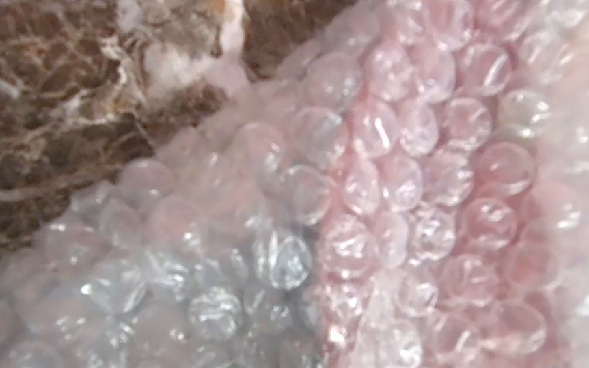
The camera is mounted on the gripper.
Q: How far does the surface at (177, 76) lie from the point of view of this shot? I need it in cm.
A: 10.3 cm
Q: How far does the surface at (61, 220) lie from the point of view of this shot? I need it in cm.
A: 9.2 cm
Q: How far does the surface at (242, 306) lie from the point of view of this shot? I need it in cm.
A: 8.9 cm
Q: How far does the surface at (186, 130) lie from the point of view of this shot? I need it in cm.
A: 10.1 cm
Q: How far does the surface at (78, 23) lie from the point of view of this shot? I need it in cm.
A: 10.1 cm
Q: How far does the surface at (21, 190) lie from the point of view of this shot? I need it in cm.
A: 9.3 cm
